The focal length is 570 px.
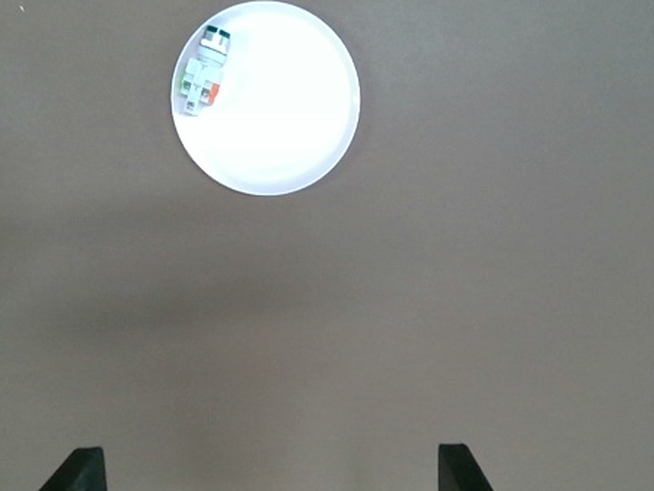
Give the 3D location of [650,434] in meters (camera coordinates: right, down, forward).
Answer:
(0.385, 0.226, 0.676)

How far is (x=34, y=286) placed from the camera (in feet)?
1.961

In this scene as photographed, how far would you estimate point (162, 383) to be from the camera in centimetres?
63.1

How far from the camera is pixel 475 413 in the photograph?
2.157ft

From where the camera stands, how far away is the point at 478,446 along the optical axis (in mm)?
668

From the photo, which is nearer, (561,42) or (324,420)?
(561,42)

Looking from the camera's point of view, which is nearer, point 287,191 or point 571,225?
point 287,191

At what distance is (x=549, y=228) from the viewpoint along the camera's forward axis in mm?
611

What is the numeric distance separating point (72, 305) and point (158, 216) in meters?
0.140

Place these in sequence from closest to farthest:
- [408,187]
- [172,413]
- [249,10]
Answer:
[249,10]
[408,187]
[172,413]

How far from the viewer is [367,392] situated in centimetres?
64.5

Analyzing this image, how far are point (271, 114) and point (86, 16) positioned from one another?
20.2 centimetres

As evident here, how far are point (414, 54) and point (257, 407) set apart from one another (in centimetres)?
41.8

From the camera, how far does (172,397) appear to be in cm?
63.5

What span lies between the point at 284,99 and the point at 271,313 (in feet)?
0.748

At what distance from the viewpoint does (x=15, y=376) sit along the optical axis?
0.620 meters

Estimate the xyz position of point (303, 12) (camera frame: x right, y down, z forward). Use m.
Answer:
(-0.022, -0.221, 0.535)

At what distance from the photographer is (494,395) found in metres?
0.654

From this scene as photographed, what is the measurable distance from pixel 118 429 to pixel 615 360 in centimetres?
57.7

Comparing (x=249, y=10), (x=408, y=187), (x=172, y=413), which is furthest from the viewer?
(x=172, y=413)

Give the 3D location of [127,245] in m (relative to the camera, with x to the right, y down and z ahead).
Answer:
(-0.212, 0.000, 0.593)

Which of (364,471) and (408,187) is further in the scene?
(364,471)

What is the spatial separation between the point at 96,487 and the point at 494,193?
527 mm
